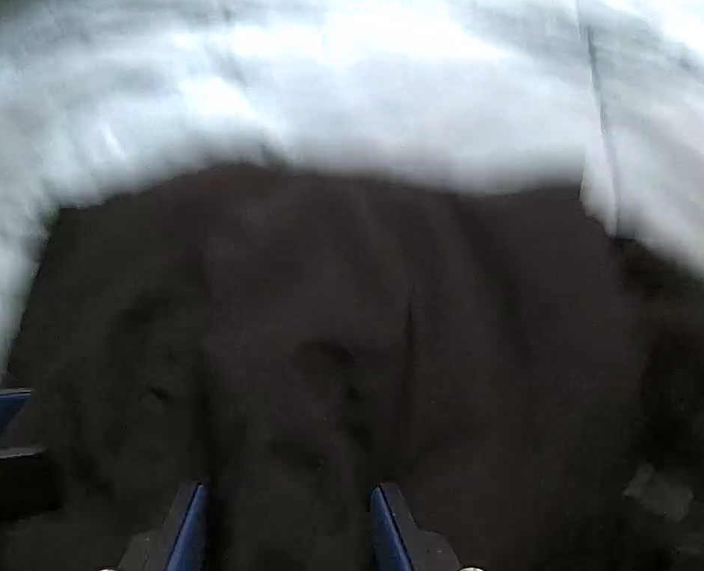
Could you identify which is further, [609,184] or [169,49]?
[169,49]

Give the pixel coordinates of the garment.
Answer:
(368,327)

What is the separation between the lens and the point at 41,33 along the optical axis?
529 millimetres

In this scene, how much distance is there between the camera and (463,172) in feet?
0.96

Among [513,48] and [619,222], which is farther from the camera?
[513,48]

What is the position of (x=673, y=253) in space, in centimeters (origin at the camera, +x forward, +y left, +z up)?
(25.3, -21.4, 3.3)

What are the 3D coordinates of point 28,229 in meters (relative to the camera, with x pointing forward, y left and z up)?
(0.325, 0.272, 0.062)

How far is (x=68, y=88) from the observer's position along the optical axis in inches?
16.50

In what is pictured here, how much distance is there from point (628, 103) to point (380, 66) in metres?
0.21

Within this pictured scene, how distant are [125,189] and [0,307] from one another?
0.14m

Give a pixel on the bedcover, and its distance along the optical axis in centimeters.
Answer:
[368, 66], 35.6 centimeters

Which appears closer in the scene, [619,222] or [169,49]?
[619,222]

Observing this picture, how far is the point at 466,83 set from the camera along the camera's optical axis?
33.6cm

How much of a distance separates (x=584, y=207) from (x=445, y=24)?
225 mm

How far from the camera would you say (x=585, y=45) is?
0.35m

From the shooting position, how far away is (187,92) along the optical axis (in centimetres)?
37.6

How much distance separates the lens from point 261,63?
1.243 feet

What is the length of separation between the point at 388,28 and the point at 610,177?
9.07 inches

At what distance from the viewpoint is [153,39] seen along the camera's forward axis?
43.1 cm
